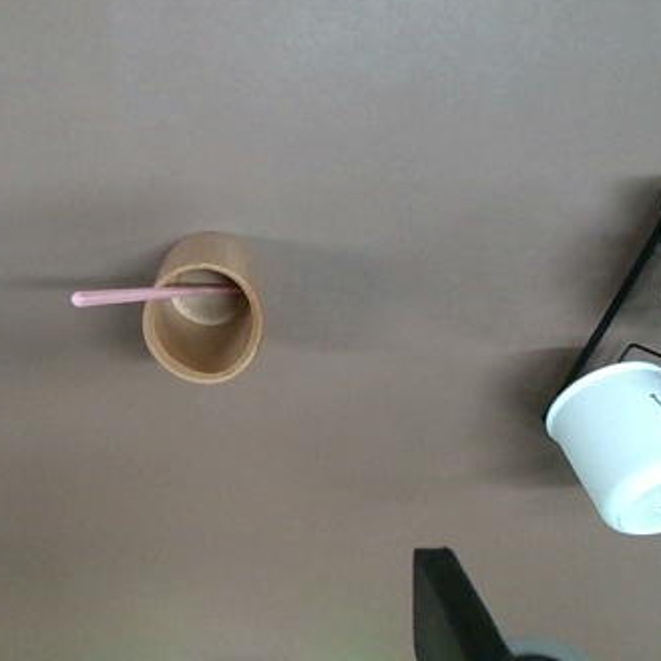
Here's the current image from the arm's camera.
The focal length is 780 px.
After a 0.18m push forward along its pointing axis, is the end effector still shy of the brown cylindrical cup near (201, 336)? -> Yes
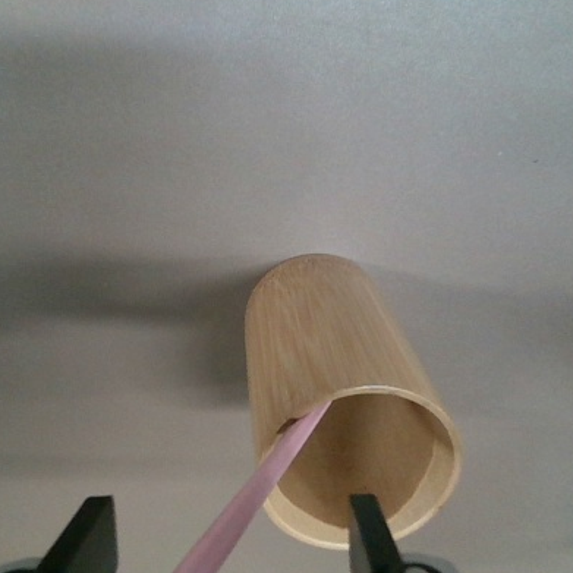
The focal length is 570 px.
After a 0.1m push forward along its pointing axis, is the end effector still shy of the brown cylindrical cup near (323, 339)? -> No
